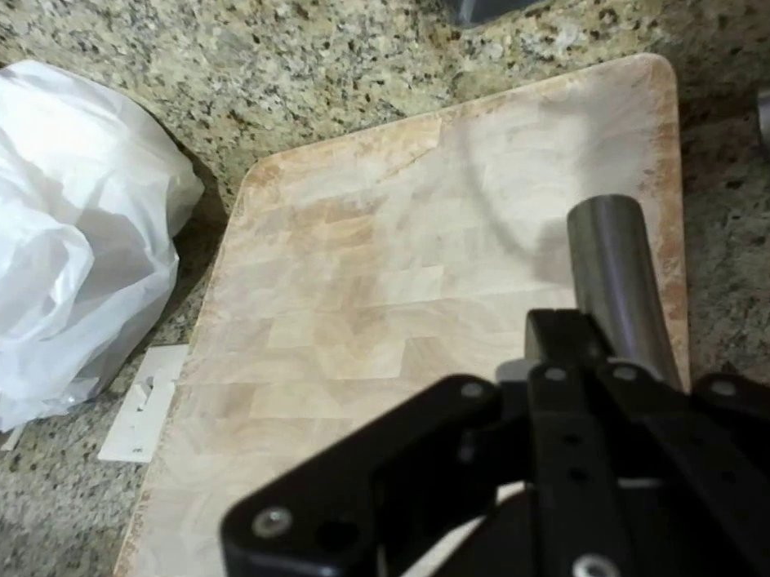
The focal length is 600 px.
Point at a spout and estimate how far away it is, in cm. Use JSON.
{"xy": [616, 261], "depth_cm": 17.1}
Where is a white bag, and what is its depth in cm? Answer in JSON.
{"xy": [49, 237], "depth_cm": 46.0}
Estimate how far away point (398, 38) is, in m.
0.415
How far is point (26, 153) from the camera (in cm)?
47.7
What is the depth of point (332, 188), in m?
0.478
